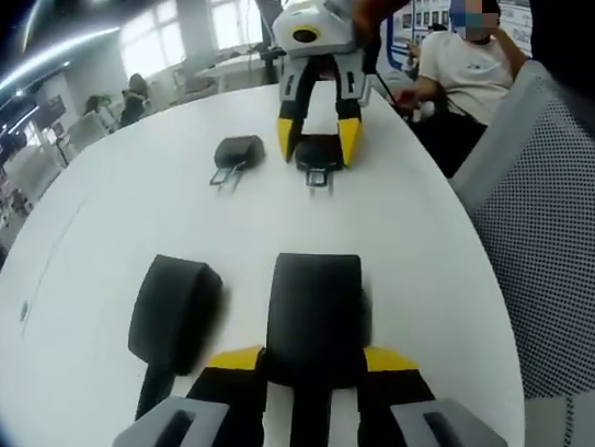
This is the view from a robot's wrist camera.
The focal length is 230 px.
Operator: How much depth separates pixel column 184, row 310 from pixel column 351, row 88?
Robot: About 3.5 in
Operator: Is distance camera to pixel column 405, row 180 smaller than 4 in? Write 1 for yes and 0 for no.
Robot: 0
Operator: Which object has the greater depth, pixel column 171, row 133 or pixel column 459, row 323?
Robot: Pixel column 171, row 133
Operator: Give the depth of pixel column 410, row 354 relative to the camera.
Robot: About 4.3 in
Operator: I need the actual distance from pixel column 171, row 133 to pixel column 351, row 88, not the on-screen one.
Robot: About 15.5 in
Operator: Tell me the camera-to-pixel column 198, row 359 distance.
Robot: About 4.7 in
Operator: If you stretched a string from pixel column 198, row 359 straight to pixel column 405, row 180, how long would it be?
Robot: About 9.6 in
